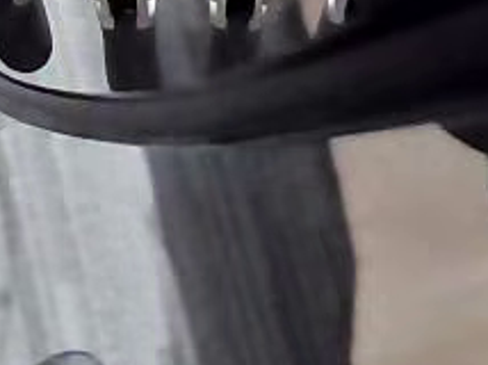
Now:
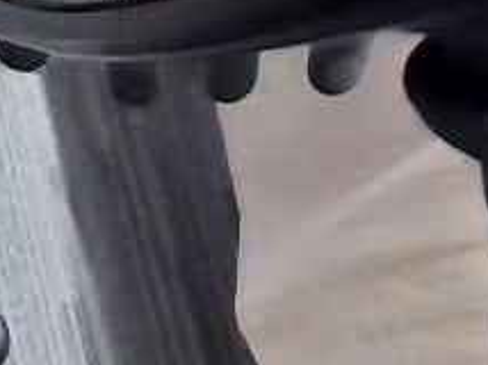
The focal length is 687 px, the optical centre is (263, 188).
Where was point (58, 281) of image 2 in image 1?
[154, 326]
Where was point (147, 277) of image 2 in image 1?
[241, 321]
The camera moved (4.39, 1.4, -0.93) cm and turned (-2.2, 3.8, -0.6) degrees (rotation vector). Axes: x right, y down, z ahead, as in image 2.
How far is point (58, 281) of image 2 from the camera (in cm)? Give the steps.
In image 1: (154, 326)
Lens distortion: small
Without the rotation = (154, 326) rotated by (2.2, -3.8, 0.6) degrees = (106, 299)
Parallax in x = 106 - 58 = 48 px
Pixels from centre = 106 - 263 = -157 px
Depth = (focal length * move right - pixels from centre * move ahead) / parallax = (687 * 4.39 - (-157) * (-0.93)) / 48 = (3015.93 - 146.01) / 48 = 2869.92 / 48 = 59.8 cm
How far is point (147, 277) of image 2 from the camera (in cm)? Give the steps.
In image 1: (241, 321)
Lens distortion: small
Without the rotation = (241, 321) rotated by (2.2, -3.8, 0.6) degrees = (194, 294)
Parallax in x = 194 - 147 = 47 px
Pixels from centre = 194 - 263 = -69 px
Depth = (focal length * move right - pixels from centre * move ahead) / parallax = (687 * 4.39 - (-69) * (-0.93)) / 47 = (3015.93 - 64.17) / 47 = 2951.76 / 47 = 62.8 cm
